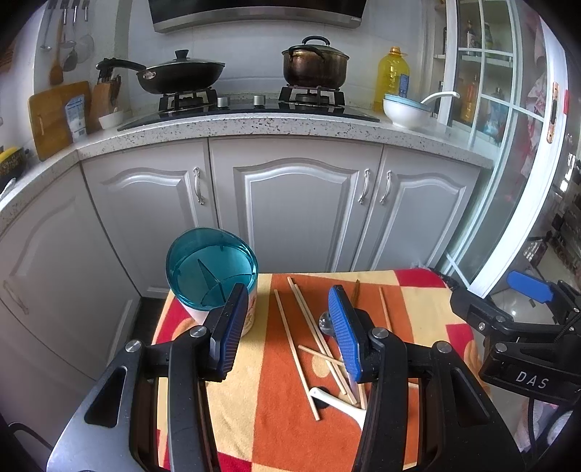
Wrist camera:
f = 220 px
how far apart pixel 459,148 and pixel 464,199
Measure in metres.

About 0.237 metres, straight-line.

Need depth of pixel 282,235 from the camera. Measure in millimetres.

About 677 millimetres from the camera.

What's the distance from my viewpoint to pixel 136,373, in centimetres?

5.1 centimetres from the camera.

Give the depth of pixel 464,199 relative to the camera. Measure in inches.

Pixel 464,199 sits about 24.8 inches away.

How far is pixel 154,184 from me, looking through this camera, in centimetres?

Depth: 52.9 centimetres.

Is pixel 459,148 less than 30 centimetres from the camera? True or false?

False

